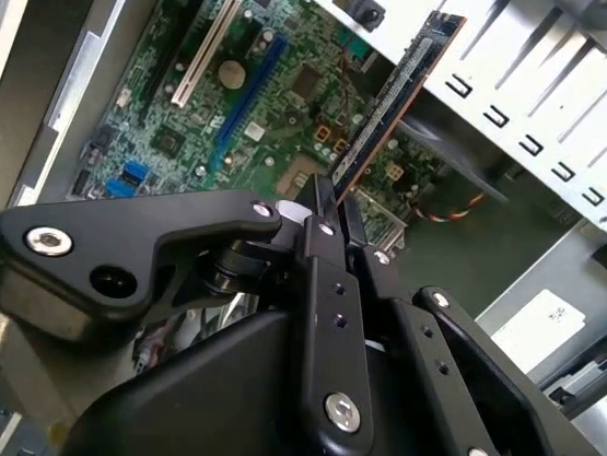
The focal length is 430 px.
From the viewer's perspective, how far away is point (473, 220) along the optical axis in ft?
0.99

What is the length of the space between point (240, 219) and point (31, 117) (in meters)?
0.13

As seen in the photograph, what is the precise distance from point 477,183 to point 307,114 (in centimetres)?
16.5

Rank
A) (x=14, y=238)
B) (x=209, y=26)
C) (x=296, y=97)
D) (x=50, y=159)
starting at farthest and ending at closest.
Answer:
(x=296, y=97), (x=209, y=26), (x=50, y=159), (x=14, y=238)

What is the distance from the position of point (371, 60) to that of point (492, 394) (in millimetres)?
277

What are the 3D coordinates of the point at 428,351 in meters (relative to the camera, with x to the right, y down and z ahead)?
(0.024, 0.024, 0.085)

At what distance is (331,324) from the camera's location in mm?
81

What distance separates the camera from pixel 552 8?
31.2 cm

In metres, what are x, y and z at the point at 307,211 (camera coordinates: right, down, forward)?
(0.001, -0.005, 0.133)

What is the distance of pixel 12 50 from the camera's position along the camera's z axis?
0.543 feet

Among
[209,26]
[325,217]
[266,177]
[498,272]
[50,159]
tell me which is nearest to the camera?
[325,217]

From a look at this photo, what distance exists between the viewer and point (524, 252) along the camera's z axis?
24.7cm

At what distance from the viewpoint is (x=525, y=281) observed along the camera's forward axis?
24.2 centimetres

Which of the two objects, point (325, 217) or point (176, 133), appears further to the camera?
point (176, 133)

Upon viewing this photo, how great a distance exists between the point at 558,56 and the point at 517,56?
0.03 m

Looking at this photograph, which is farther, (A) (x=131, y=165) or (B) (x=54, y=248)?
(A) (x=131, y=165)

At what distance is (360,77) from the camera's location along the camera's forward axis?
1.065 ft

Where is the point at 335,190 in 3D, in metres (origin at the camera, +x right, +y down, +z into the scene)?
(0.011, -0.013, 0.146)

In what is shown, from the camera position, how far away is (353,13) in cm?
15.9

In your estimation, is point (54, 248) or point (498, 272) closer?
point (54, 248)

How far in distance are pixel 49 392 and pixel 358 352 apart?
0.158 feet

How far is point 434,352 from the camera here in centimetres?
8.6

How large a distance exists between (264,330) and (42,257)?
0.126 ft
